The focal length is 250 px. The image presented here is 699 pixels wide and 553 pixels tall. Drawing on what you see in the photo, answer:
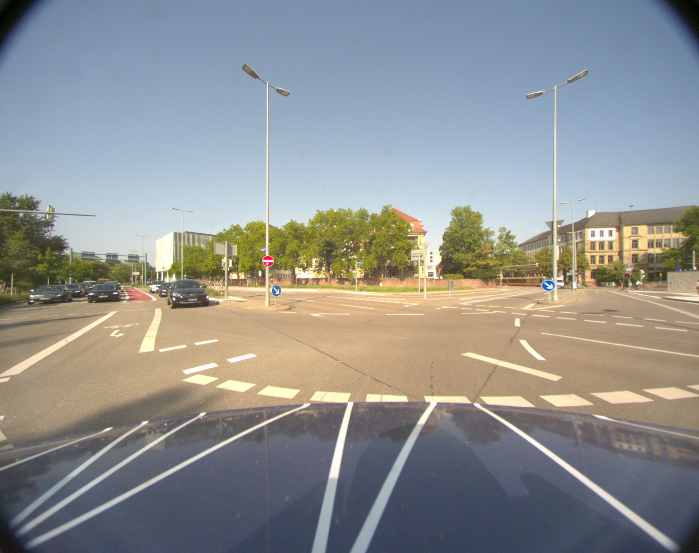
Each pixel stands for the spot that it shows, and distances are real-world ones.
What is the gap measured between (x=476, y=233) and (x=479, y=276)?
1189 cm

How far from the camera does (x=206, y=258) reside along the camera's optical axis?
249 ft

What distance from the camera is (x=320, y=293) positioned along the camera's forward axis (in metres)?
25.8

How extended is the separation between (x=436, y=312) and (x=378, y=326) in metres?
3.99

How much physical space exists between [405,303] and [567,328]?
8594 mm

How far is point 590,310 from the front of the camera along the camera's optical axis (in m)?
11.3

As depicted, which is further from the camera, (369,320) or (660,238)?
(660,238)

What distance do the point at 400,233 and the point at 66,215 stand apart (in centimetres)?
4830

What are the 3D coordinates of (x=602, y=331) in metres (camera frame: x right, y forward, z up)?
(7.12, 6.95, -1.48)

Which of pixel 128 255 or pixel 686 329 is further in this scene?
pixel 128 255

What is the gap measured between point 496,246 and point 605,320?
6168cm

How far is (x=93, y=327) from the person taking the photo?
9363 millimetres

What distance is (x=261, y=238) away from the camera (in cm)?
6446

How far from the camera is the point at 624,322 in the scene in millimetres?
8283

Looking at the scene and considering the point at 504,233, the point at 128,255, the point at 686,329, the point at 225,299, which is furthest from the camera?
the point at 504,233

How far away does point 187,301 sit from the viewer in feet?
45.5

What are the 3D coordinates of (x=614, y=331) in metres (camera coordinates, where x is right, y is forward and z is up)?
(7.49, 6.98, -1.49)

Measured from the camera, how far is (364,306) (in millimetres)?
13969

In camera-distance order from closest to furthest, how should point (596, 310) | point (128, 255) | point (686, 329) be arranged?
point (686, 329) → point (596, 310) → point (128, 255)

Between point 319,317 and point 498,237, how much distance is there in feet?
216

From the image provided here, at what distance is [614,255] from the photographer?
78.5 m

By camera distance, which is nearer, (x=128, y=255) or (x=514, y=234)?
(x=128, y=255)

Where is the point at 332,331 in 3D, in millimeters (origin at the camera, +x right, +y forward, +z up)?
(-564, 7690, -1634)
